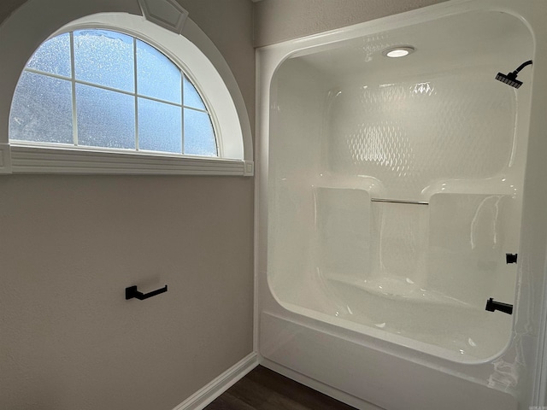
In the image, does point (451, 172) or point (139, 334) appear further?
point (451, 172)

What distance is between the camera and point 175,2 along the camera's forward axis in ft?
4.65

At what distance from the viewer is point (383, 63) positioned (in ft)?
6.55

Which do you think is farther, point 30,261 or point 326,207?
point 326,207

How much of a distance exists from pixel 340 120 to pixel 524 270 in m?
1.56

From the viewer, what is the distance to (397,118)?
218 centimetres

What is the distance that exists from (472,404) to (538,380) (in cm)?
29

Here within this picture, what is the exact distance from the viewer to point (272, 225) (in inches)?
78.6

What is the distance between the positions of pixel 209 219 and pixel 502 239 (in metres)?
1.68

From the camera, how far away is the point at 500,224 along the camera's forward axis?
1834 millimetres

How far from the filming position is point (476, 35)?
156cm

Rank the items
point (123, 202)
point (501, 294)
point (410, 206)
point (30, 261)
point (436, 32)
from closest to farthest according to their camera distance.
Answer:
point (30, 261) < point (123, 202) < point (436, 32) < point (501, 294) < point (410, 206)

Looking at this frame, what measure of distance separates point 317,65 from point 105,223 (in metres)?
1.59

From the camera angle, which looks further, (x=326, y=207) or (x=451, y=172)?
(x=326, y=207)

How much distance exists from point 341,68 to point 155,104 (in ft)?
4.07

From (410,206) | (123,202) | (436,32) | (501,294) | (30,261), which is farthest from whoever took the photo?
(410,206)

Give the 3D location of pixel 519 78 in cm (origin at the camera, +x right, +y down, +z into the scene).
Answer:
(136, -70, 175)

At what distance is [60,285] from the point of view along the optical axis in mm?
1123

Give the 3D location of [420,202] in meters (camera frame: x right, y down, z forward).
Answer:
(0.98, -0.02, 2.11)

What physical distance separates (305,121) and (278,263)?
1023 millimetres

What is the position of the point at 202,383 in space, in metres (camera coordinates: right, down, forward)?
(-0.39, 0.96, 1.71)

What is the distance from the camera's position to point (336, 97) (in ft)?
7.89

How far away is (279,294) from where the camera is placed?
2068 mm
